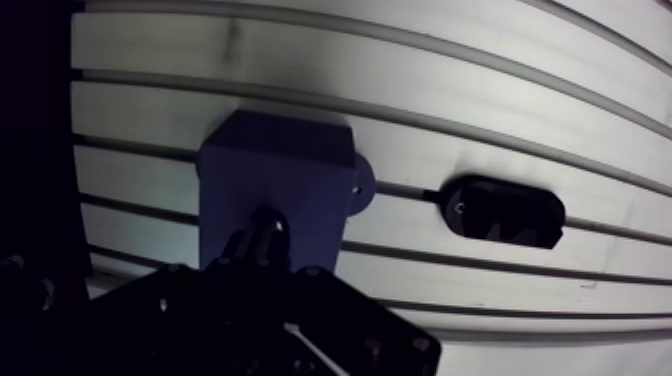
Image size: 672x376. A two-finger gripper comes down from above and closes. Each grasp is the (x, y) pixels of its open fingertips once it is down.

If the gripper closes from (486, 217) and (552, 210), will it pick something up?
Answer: No

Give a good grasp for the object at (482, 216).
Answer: [[510, 246], [530, 177]]

